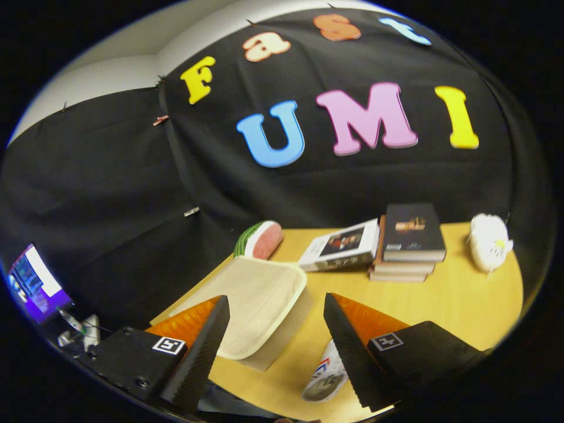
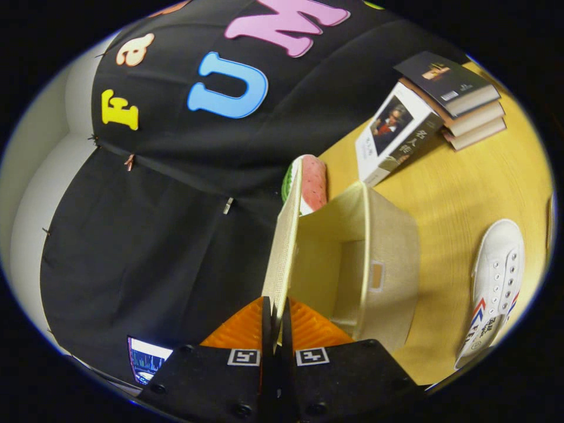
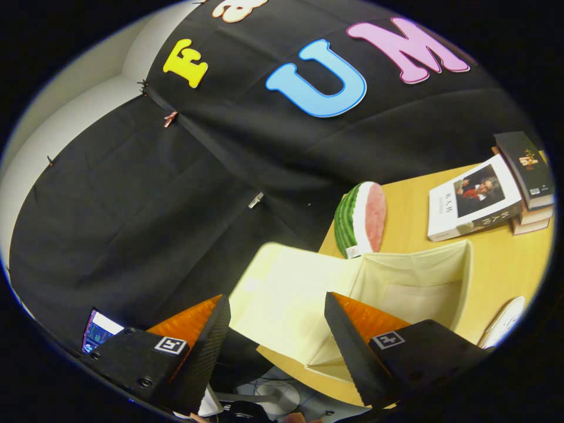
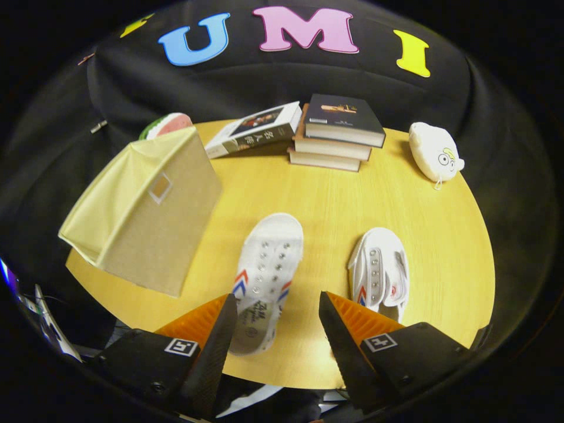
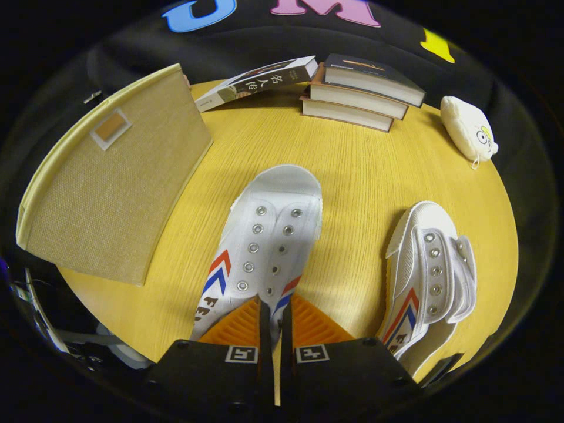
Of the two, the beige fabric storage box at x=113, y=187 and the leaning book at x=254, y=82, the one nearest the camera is the beige fabric storage box.
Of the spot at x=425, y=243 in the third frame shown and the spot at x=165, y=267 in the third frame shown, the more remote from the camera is the spot at x=165, y=267 in the third frame shown.
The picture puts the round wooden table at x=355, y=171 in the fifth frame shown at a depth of 25 cm.
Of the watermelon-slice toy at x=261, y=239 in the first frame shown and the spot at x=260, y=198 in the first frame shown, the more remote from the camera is the spot at x=260, y=198 in the first frame shown.
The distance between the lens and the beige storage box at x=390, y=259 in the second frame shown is 20 cm.
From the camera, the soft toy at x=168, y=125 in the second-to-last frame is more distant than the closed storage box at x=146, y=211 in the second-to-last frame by 28 cm.
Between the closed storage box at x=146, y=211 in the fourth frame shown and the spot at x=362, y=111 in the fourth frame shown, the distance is 52 cm.
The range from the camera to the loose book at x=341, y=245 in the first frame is 55 cm.
